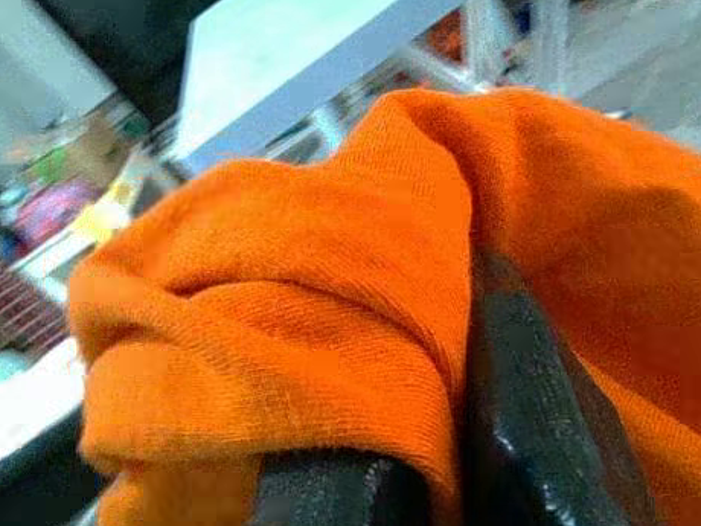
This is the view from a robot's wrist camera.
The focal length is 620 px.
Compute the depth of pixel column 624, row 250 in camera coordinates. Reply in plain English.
The distance from the camera to pixel column 624, row 250 is 9.9 cm.

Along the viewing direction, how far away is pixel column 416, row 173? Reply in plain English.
From where the picture was taken, pixel column 416, row 173 is about 8.7 cm away.

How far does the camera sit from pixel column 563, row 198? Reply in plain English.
Along the camera's viewing axis, pixel column 563, row 198 is 10.1 cm out.

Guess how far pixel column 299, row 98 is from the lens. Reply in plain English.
The distance between the lens and pixel column 299, row 98 is 65.6 cm.

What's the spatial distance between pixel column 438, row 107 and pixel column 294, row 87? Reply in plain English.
In the real scene, pixel column 438, row 107 and pixel column 294, row 87 are separated by 57.6 cm, point to point.

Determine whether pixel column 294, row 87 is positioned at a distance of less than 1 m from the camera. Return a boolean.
true

